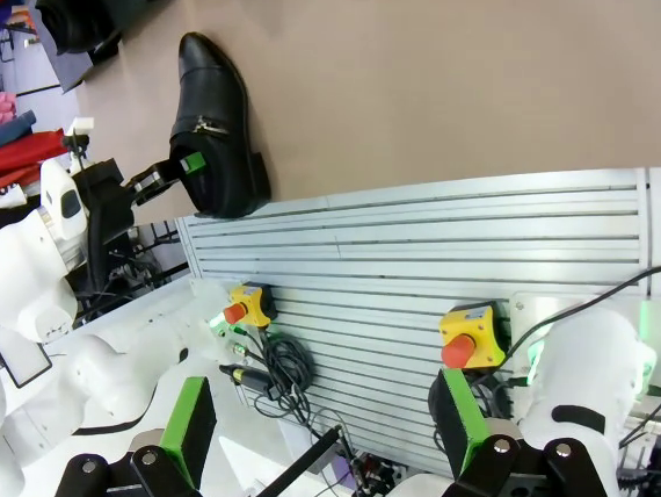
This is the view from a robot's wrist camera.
What distance separates pixel x=574, y=318 from the camera? Give it in centimeters. Digits only.
46.3
Give me the depth of pixel x=355, y=51. Give it in centimeters. Digits only.
41.4
is the camera less than 20 cm away from pixel x=306, y=16
Return a boolean.
False
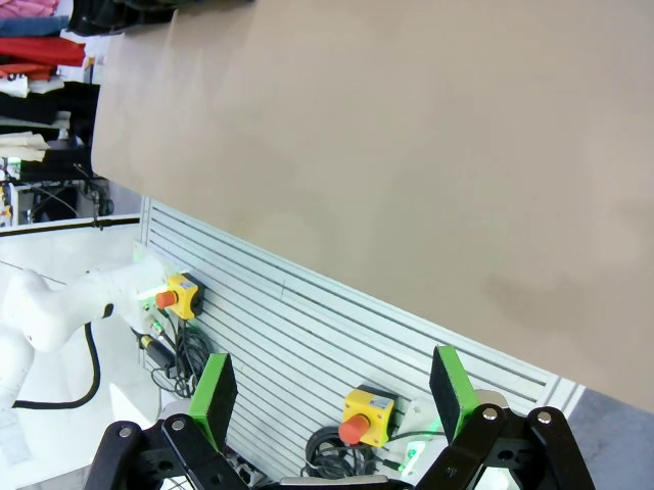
What distance separates pixel x=499, y=47 from the camera? Give it in centimeters. Digits only.
30.5
Give me the depth of pixel x=184, y=311. Give it in centimeters. Digits only.
77.9
is the camera less than 80 cm away from pixel x=551, y=216
Return a boolean.
True
